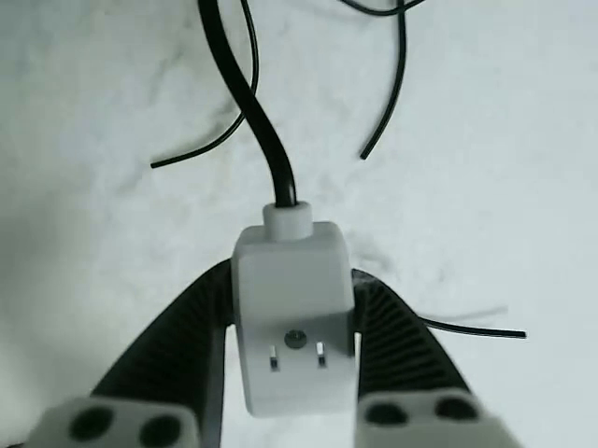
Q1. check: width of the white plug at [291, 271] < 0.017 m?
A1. no

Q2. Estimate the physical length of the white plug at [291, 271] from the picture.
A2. roughly 0.057 m

